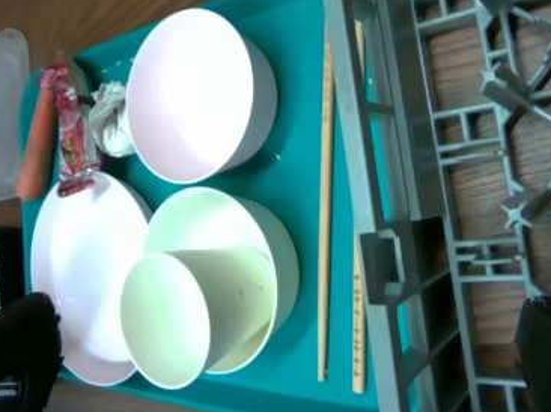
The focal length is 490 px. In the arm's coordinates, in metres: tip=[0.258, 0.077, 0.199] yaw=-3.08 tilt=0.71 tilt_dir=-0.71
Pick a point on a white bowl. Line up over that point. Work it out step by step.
White bowl: at (200, 86)
Spot straight below the gripper: (485, 221)
Error right in the image ≈ -0.208 m
Error up in the image ≈ 0.091 m
Image right, in the arm's axes = (cos(yaw), sin(yaw)) = (cos(-3.08), sin(-3.08)) = (-0.998, -0.062)
Image up, in the arm's axes = (-sin(yaw), cos(yaw)) = (0.062, -0.998)
Move = error right × image right + error up × image up = -0.208 × (-0.998, -0.062) + 0.091 × (0.062, -0.998) = (0.213, -0.078) m
Goal = tip + move = (0.258, 0.077) + (0.213, -0.078) = (0.471, -0.001) m
Length of the move = √(0.213² + (-0.078)²) = 0.227 m
Lined up already (within 0.02 m)? 0.227 ≥ 0.02, so no
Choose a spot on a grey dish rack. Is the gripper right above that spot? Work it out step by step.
Grey dish rack: at (405, 128)
Spot straight below the gripper: (485, 221)
Error right in the image ≈ -0.026 m
Error up in the image ≈ 0.048 m
Image right, in the arm's axes = (cos(yaw), sin(yaw)) = (cos(-3.08), sin(-3.08)) = (-0.998, -0.062)
Image up, in the arm's axes = (-sin(yaw), cos(yaw)) = (0.062, -0.998)
Move = error right × image right + error up × image up = -0.026 × (-0.998, -0.062) + 0.048 × (0.062, -0.998) = (0.029, -0.046) m
Goal = tip + move = (0.258, 0.077) + (0.029, -0.046) = (0.287, 0.031) m
Length of the move = √(0.029² + (-0.046)²) = 0.054 m
Lined up (within 0.02 m)? 0.054 ≥ 0.02, so no
